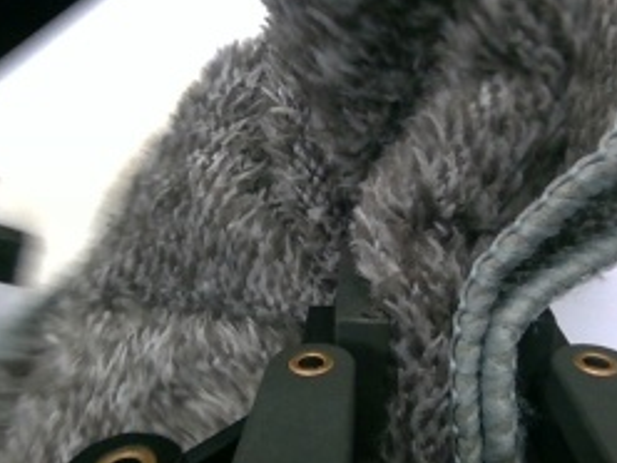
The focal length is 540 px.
> I'm checking: the stitched hem at x=598, y=182 further than 4.1 cm from the camera?
Yep.
> I wonder if the spot at x=80, y=53 is further away from the camera than the spot at x=528, y=6.
Yep.
> how far away is the stitched hem at x=598, y=182 from the spot at x=386, y=294
Use cm.
3.6 cm.
> How much farther from the viewer is the spot at x=65, y=36 than the spot at x=399, y=394 (cm)?
44.5 cm.
> Answer this for the image: the spot at x=478, y=419 closer to the camera than the spot at x=1, y=265?
Yep.
> is the spot at x=386, y=294 further away than 20 cm from cam
Nope.
> how far is it the spot at x=528, y=6 to the spot at x=1, y=265
Use cm.
22.4 cm.
